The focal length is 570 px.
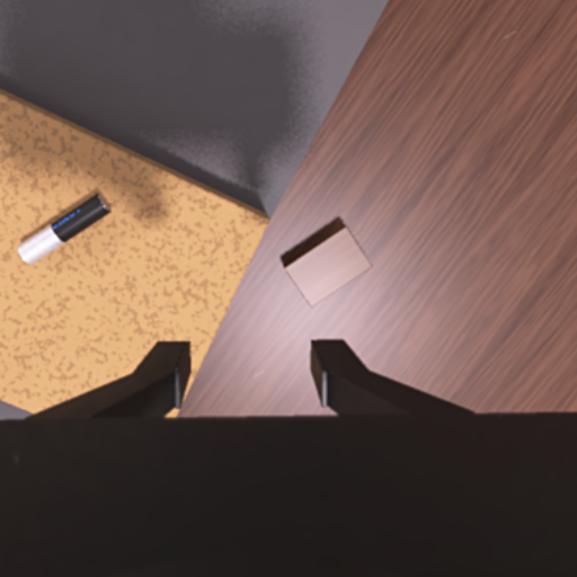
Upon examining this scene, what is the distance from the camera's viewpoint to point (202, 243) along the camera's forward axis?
0.867 ft

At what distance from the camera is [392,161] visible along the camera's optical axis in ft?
0.96

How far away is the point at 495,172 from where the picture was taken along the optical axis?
0.981ft

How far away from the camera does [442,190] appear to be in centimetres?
29.9

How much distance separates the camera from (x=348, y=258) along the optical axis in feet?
0.95

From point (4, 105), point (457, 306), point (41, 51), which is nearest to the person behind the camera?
point (4, 105)

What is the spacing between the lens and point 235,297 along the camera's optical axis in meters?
0.30

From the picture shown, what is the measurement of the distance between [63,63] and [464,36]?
0.649 ft

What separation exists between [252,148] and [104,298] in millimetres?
103

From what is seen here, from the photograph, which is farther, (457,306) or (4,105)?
(457,306)

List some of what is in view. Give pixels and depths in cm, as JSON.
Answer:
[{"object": "battery", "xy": [64, 228], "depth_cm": 24.7}, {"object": "box", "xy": [79, 293], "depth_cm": 26.5}, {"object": "block", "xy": [327, 265], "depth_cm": 29.0}]

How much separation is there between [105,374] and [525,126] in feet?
0.80

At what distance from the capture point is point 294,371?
315 mm

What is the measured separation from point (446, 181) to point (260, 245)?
0.335 feet

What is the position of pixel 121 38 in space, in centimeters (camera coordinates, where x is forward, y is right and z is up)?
(26.7, -8.1, 12.1)

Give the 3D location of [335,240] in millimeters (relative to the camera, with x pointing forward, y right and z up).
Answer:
(287, 23, 24)

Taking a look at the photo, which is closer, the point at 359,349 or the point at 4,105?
the point at 4,105

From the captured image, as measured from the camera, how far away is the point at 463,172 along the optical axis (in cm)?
29.7
